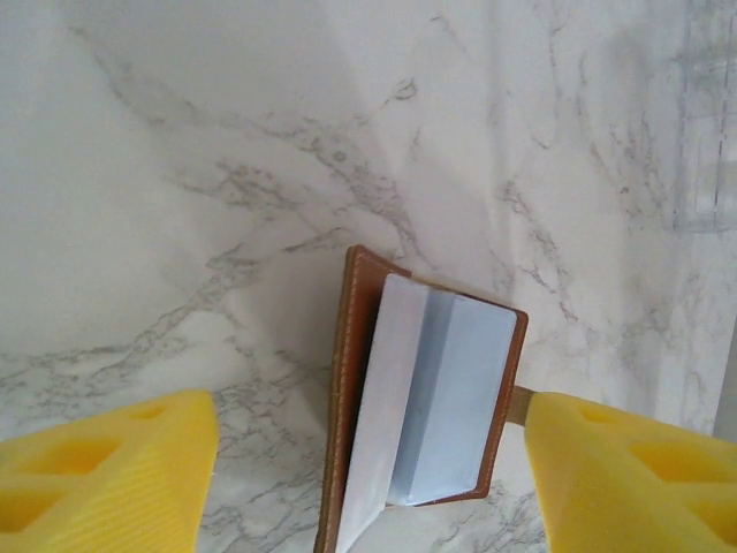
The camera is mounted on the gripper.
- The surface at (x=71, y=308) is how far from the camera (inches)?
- approximately 4.7 inches
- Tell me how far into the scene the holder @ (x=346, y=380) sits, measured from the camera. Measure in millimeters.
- approximately 134 millimeters
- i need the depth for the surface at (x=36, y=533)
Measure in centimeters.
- approximately 5.2 centimeters
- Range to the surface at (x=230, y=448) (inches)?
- approximately 6.1 inches
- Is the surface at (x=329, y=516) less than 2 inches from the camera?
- no
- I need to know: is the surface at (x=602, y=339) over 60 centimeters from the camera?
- no
